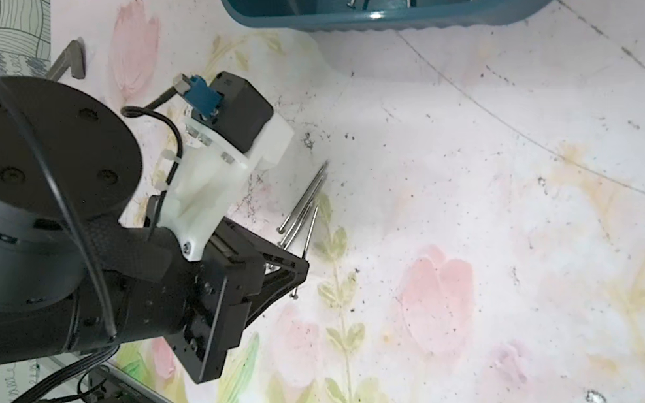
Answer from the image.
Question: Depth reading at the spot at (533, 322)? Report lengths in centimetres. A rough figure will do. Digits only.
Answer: 25

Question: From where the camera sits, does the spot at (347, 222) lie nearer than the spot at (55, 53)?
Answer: Yes.

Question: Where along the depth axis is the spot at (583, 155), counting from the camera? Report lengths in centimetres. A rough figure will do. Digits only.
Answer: 23

